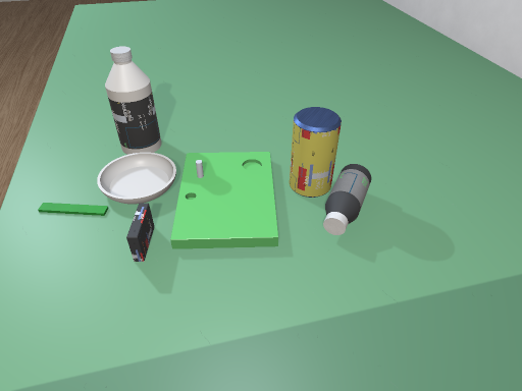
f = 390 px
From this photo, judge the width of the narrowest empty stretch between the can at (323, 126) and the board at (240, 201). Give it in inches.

1.0

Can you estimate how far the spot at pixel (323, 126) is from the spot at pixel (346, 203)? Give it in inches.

4.2

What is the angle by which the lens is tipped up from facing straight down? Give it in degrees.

49

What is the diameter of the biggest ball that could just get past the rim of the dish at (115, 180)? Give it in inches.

4.3

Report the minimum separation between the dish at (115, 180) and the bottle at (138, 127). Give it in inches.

0.8

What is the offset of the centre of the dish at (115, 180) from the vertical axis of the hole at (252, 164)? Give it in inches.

7.0

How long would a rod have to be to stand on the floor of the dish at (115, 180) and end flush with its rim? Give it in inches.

0.7

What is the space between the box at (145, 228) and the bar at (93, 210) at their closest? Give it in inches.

2.7

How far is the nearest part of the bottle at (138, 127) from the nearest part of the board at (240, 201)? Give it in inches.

2.6

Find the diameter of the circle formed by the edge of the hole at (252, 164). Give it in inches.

1.2

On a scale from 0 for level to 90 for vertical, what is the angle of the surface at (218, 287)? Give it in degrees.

0

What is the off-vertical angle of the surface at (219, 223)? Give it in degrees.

90

